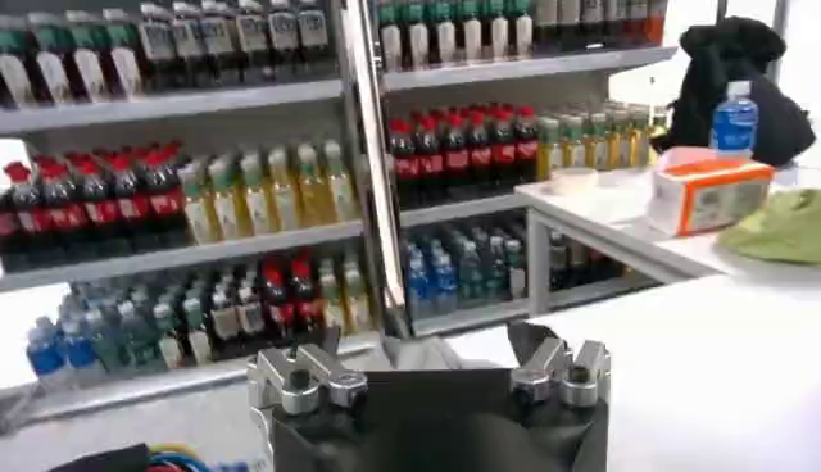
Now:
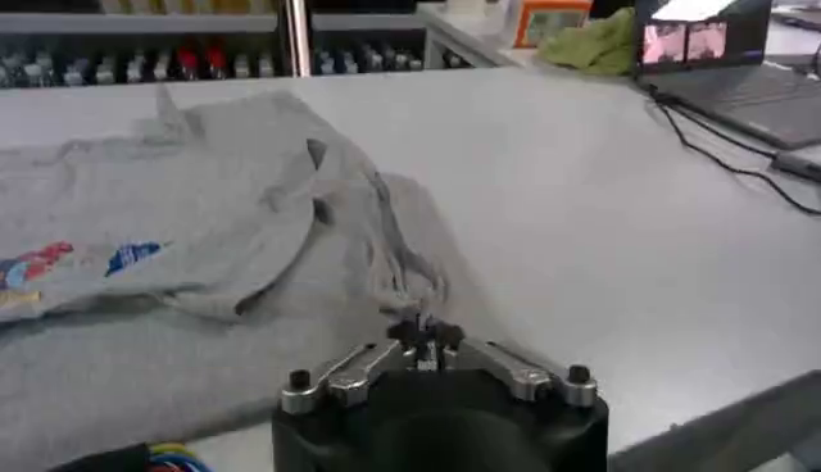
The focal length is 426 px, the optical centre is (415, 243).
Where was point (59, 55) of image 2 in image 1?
[154, 283]
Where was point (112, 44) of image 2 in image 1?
[202, 266]
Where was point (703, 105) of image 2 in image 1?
out of view
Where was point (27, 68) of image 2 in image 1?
[121, 307]
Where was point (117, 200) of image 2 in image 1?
out of view
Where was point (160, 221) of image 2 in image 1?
out of view
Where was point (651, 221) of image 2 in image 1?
out of view
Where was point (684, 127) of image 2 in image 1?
out of view
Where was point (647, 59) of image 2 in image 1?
out of view
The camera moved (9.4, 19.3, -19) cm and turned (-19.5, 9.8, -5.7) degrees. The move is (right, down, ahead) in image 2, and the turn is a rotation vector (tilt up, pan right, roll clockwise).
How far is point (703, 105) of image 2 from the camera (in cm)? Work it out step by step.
In image 1: out of view, so can't triangulate
Estimated depth: about 60.5 cm
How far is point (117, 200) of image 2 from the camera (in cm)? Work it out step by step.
In image 1: out of view, so can't triangulate
Estimated depth: about 35.1 cm
